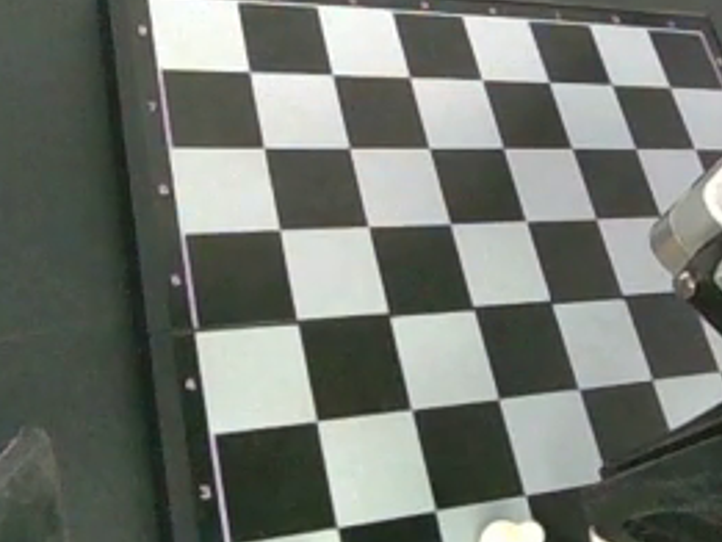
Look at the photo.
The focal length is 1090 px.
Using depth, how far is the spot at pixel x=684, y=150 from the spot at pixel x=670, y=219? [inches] 8.6 inches
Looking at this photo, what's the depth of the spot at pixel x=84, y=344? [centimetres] 33.7 centimetres
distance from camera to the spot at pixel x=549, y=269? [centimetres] 38.9 centimetres
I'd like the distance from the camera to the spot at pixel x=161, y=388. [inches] 12.7 inches
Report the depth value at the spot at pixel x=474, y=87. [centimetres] 41.7 centimetres
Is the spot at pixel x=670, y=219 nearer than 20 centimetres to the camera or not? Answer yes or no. No
